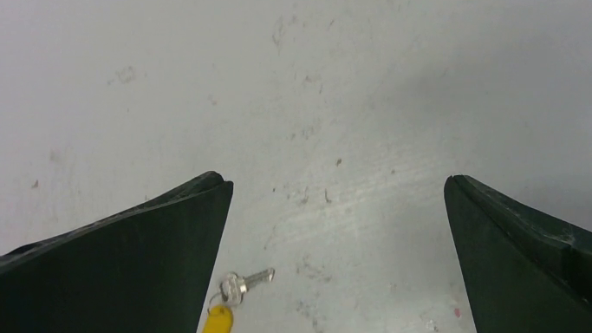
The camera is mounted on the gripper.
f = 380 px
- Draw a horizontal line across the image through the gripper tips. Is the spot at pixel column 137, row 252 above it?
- no
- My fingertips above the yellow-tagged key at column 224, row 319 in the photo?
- yes
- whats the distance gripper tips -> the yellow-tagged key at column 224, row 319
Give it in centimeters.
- 21.7 centimeters
